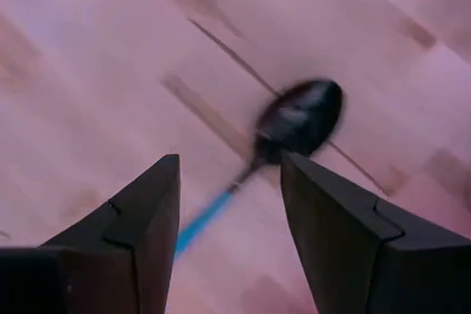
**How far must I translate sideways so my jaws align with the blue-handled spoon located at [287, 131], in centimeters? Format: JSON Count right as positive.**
{"right_cm": 3.8}

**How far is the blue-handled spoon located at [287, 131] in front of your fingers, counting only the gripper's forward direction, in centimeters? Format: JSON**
{"estimate_cm": 9.7}

